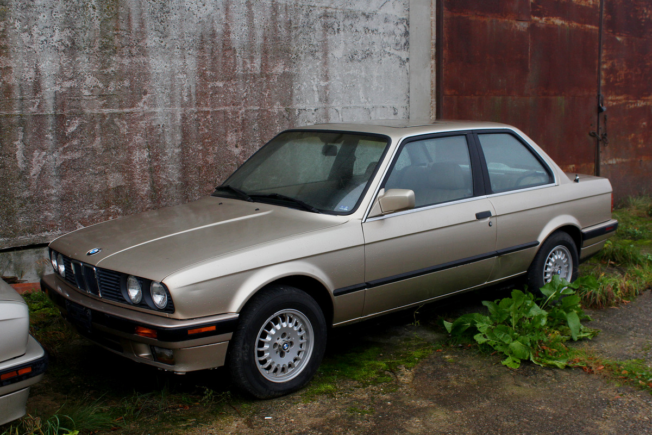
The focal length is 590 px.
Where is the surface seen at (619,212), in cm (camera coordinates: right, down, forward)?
(455, -7, 921)

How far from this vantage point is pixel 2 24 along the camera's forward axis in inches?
199

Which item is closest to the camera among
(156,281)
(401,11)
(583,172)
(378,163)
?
(156,281)

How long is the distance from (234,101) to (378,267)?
3.18 metres

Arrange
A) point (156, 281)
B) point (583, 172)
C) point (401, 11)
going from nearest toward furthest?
point (156, 281), point (401, 11), point (583, 172)

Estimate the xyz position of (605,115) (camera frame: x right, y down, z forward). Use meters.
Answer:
(4.56, -1.67, 9.68)

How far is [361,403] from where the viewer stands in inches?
134

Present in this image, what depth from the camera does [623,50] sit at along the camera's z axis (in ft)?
31.9

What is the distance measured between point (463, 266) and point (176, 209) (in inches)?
83.3

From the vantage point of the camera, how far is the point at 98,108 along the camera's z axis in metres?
5.52

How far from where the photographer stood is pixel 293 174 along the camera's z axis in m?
4.24

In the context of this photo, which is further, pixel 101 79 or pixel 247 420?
pixel 101 79

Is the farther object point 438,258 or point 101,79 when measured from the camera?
point 101,79

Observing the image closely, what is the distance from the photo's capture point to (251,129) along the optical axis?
21.0 ft

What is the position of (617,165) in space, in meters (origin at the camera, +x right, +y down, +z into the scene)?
(4.90, -0.87, 9.98)

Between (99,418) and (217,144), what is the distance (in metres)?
3.57

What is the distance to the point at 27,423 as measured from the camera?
3004 millimetres

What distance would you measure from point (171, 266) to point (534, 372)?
2382 millimetres

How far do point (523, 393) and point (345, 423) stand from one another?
112cm

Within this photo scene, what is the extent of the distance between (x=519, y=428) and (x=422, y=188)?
5.57 feet

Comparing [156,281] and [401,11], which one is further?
[401,11]

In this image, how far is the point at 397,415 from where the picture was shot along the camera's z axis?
10.8 feet

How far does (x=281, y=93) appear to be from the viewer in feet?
21.5
